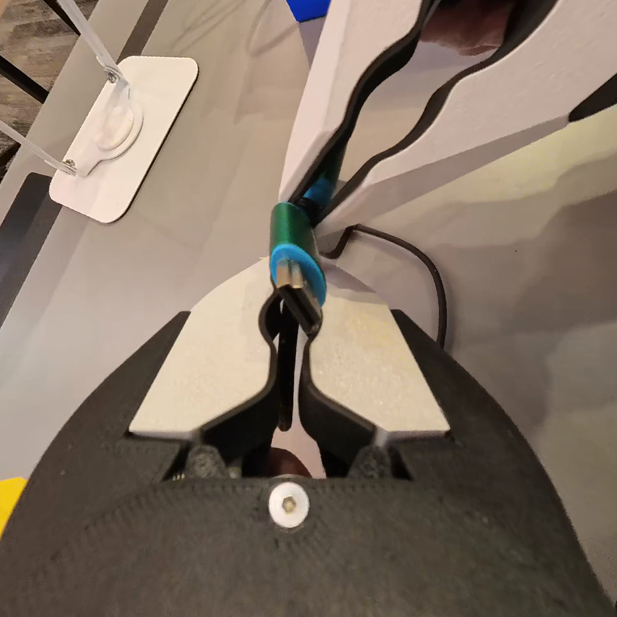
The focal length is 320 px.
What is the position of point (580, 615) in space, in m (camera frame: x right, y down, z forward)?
(0.035, 0.039, 0.047)

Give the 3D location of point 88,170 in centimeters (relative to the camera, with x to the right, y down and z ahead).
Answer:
(-27.6, -17.5, 37.5)

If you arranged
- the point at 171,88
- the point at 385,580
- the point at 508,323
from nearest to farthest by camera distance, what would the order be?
the point at 385,580 → the point at 508,323 → the point at 171,88

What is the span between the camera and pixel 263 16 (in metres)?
0.336

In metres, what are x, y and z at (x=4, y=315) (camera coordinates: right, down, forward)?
(-0.382, 0.007, 0.385)

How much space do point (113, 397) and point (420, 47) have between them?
341 mm

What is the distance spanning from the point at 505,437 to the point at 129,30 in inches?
25.19

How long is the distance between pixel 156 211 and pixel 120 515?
1.121ft

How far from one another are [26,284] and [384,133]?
17.69 inches

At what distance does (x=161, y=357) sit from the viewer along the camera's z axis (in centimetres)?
7.8

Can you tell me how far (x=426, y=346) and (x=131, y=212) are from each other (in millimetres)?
366

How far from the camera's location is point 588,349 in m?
0.193

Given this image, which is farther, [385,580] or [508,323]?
[508,323]

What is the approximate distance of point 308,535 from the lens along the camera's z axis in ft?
0.160

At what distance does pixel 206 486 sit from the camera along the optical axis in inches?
2.09

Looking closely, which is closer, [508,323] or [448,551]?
[448,551]

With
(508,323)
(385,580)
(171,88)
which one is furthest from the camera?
(171,88)

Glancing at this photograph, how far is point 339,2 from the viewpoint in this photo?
0.220 ft

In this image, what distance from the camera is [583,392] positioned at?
19.1 centimetres

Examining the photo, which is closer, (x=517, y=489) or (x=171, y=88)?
(x=517, y=489)

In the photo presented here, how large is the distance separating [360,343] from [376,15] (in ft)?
0.245

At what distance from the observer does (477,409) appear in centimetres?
7.1

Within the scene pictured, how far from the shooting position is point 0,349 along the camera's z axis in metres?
0.373
